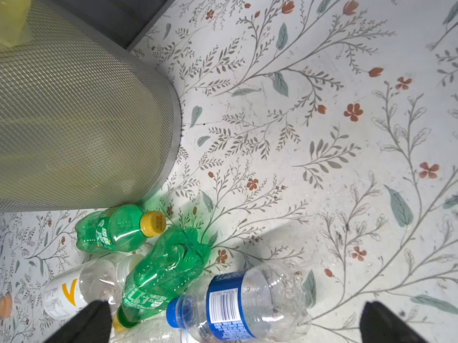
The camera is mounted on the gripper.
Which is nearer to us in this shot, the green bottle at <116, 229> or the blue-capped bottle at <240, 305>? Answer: The blue-capped bottle.
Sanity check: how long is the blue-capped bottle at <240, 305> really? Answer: 15.8 cm.
